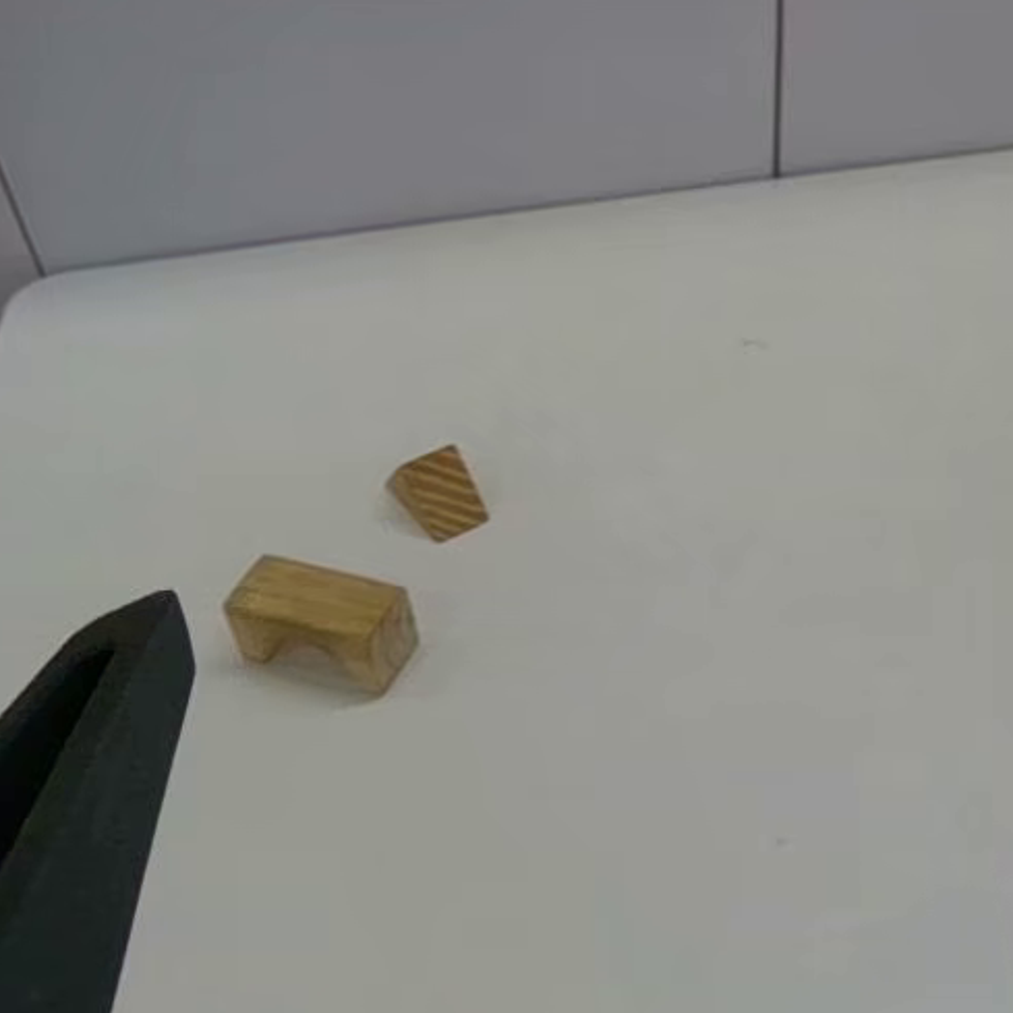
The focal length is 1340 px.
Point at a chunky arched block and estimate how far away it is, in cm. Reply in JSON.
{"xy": [320, 620], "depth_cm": 46.6}
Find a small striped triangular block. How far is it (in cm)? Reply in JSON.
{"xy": [442, 494], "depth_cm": 53.6}
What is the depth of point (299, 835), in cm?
44.1
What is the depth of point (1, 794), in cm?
9.6
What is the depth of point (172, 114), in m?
0.647
